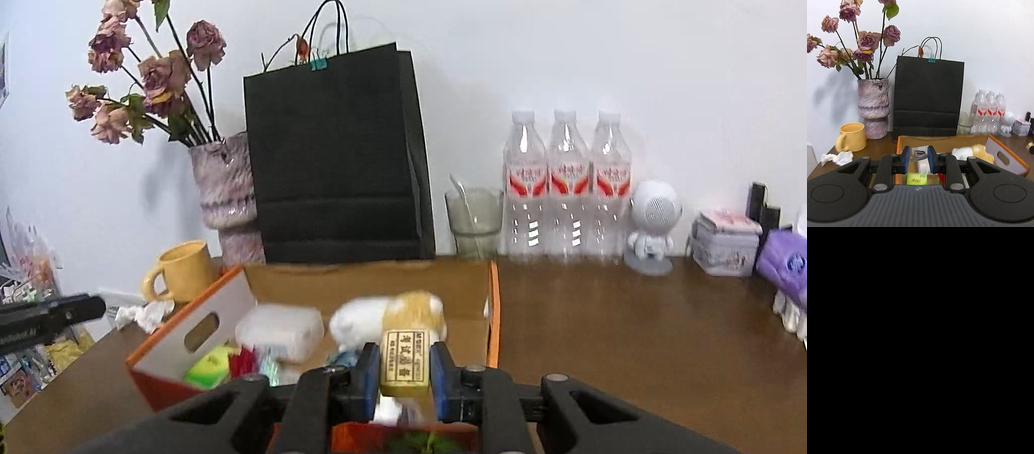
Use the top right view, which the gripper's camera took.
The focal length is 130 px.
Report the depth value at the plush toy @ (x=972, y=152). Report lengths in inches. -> approx. 14.4 inches
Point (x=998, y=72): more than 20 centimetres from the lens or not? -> yes
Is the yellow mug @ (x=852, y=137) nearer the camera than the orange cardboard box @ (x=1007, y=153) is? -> no
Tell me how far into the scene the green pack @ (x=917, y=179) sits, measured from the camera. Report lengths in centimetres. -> approx. 28.4 centimetres
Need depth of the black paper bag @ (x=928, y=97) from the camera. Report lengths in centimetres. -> approx. 47.9 centimetres
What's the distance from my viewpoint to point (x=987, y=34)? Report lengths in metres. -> approx. 0.526 metres
